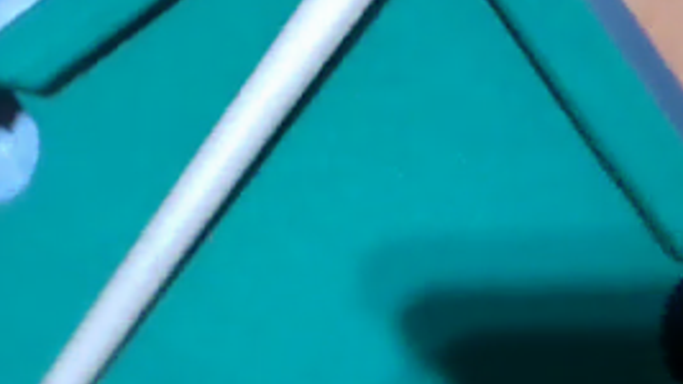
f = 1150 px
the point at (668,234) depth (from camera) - 0.345 meters.
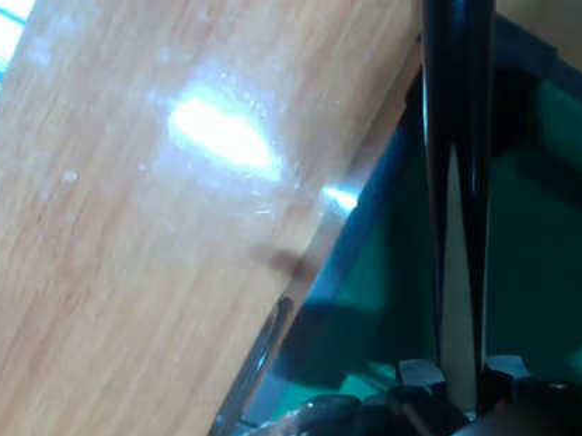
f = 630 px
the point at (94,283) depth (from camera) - 0.298 meters.
